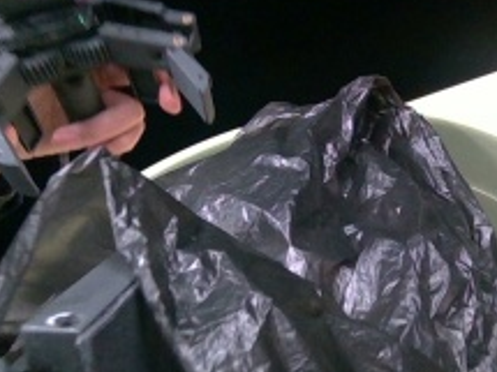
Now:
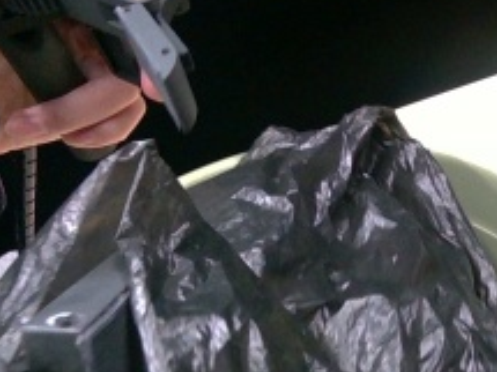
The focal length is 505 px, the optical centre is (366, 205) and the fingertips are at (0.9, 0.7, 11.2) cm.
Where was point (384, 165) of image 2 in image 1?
[381, 131]
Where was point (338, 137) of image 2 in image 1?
[338, 105]
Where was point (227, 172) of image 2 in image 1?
[235, 144]
